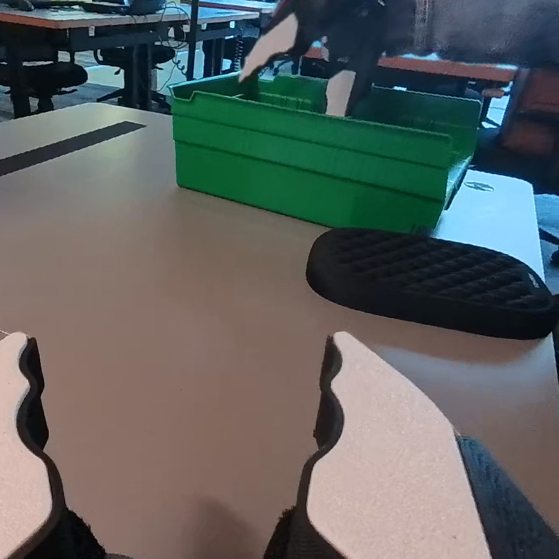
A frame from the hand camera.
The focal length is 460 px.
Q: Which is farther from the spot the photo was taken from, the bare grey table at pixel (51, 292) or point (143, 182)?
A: The farther one is point (143, 182).
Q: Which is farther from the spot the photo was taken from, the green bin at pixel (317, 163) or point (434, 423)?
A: The farther one is the green bin at pixel (317, 163).
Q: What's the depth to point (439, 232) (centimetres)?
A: Estimated at 53.7 centimetres.
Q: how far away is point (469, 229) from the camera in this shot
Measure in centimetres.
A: About 56.0 centimetres.
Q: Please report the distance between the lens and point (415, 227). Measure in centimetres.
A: It's roughly 48.2 centimetres from the lens.
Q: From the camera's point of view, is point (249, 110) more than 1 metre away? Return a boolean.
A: False
